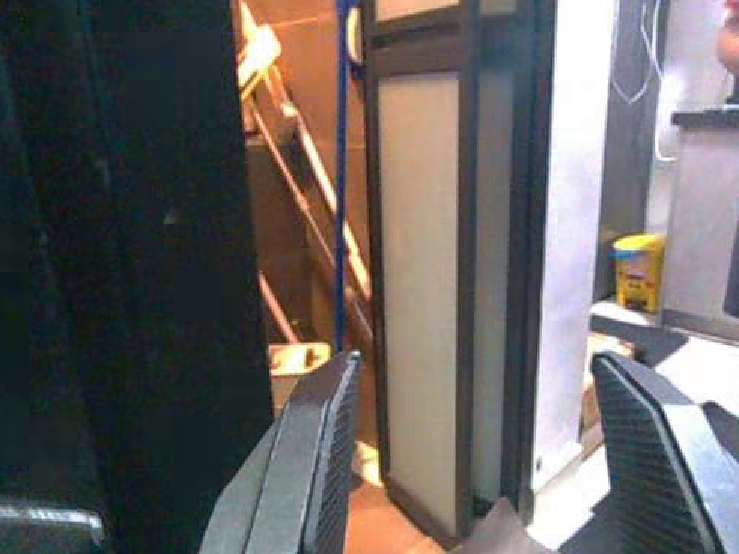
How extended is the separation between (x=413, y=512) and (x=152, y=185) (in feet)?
3.224

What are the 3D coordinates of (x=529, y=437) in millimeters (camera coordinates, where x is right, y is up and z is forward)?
(300, -300, 1098)

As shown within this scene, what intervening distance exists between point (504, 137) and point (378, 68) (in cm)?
26.0

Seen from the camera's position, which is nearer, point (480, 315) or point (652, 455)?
point (652, 455)

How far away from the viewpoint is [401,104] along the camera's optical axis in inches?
40.88

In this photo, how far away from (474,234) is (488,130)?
0.167m

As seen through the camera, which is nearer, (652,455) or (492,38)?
(652,455)

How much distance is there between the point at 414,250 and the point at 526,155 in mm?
251

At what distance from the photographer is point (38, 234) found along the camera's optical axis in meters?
0.335

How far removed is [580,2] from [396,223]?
1.616 feet

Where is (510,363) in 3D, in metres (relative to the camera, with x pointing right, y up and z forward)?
(0.259, -0.157, 1.074)

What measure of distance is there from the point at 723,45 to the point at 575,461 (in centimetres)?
85.0

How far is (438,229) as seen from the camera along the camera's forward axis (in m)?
1.006

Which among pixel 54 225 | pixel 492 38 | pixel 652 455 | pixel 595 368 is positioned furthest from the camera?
pixel 492 38

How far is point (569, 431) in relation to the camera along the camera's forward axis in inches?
47.12

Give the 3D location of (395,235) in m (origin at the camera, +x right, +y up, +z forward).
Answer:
(0.050, 0.076, 1.106)

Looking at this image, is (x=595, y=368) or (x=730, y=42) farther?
(x=730, y=42)

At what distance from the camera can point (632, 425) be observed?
3.43 inches

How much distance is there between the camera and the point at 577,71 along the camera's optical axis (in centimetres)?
102.9

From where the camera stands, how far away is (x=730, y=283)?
1084mm

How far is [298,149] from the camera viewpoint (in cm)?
139.7

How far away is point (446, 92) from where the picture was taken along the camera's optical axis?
0.944 metres

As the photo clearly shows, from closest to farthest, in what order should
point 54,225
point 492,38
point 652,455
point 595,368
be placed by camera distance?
point 652,455 < point 595,368 < point 54,225 < point 492,38
